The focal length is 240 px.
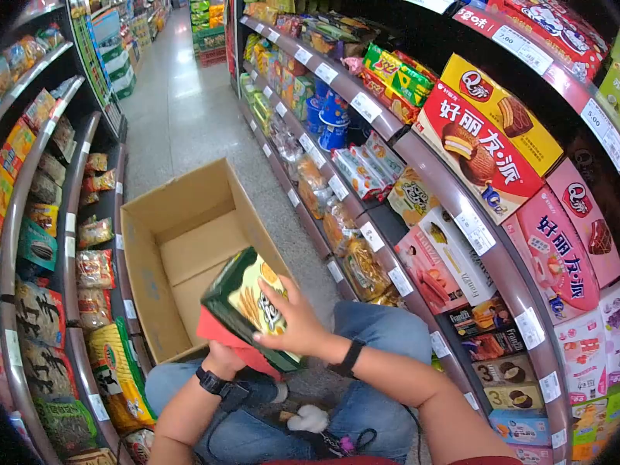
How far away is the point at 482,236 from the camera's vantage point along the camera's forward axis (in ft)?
1.03

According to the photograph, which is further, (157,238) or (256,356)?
(157,238)

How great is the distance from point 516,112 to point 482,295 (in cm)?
33.1

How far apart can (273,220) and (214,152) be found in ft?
1.89

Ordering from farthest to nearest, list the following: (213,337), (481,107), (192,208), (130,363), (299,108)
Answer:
(192,208) > (299,108) > (130,363) > (213,337) > (481,107)

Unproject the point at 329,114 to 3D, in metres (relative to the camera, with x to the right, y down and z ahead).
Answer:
(0.055, -0.349, 0.643)

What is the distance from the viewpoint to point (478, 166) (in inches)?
11.88

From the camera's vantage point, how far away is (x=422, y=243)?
50.1 centimetres

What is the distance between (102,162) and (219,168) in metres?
0.96

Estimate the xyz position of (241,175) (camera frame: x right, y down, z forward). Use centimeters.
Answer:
(-36.6, -30.1, 120.1)

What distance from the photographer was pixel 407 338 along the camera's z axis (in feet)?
1.25

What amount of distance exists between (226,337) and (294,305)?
12.8 cm

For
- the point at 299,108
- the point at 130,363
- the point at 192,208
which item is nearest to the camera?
the point at 130,363

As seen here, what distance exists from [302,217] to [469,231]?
2.652 feet

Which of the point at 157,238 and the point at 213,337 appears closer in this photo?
the point at 213,337

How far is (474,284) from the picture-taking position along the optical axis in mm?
371

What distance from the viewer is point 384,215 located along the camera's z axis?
64.9 cm

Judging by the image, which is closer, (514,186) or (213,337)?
(514,186)

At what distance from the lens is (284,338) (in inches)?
13.68

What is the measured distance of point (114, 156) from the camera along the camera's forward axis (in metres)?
0.96

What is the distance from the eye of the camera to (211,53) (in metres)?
1.54

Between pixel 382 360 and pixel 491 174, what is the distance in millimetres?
339

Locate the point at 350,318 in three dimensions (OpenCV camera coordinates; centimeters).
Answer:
(12.4, 27.0, 70.2)
